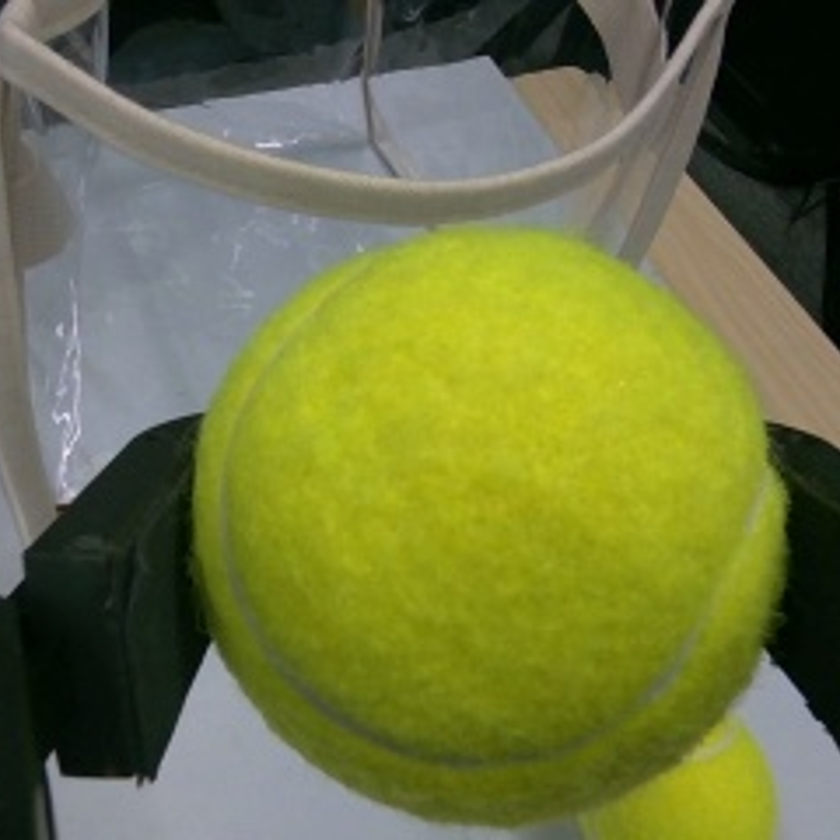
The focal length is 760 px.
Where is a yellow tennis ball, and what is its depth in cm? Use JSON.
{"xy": [488, 526], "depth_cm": 6.5}
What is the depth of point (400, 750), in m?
0.069
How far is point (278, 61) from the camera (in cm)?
43.6
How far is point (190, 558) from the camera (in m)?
0.083
